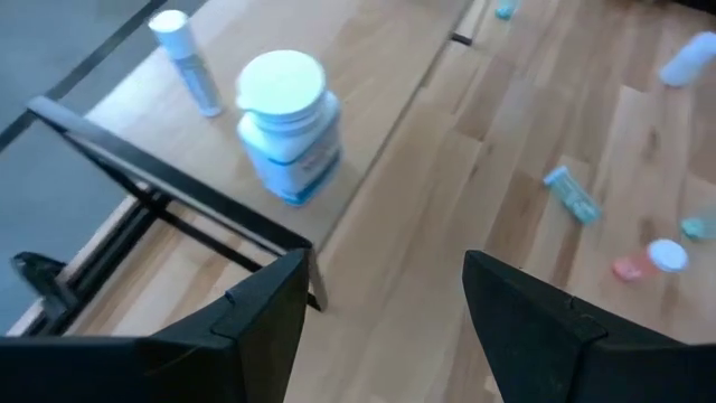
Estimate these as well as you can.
Query: With respect to the slim vial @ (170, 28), is the white bottle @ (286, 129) on the right or the left as seen in the photo?
[A] left [B] right
Result: [B] right
Query: I need the image direction: is the slim vial up or down from the white bottle in this shot?
[A] down [B] up
Result: [B] up
